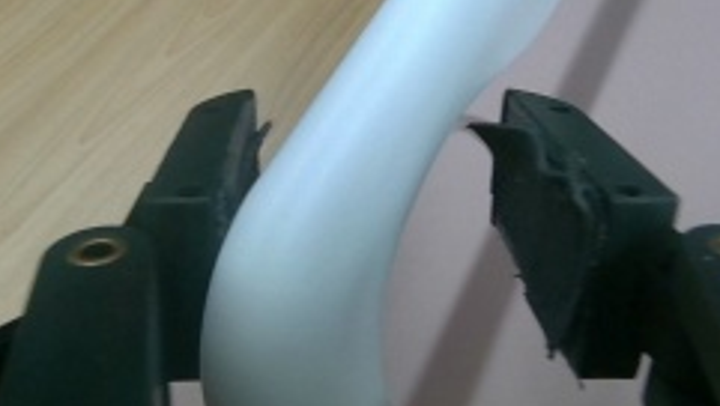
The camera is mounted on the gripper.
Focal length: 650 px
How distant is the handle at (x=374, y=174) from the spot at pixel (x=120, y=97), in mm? 325 millimetres
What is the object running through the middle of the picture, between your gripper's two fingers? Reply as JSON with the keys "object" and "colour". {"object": "smooth curved bar, possibly a handle", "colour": "pale bluish white"}
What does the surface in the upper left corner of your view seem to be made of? It seems to be made of wood, or a wood-look material.
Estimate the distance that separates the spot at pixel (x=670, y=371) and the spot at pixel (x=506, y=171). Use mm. 39 millimetres
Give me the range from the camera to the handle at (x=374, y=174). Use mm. 85 millimetres
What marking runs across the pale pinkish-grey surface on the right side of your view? A darker diagonal band, which looks like a shadow or stripe, runs across it.
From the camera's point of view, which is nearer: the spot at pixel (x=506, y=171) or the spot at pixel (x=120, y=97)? the spot at pixel (x=506, y=171)
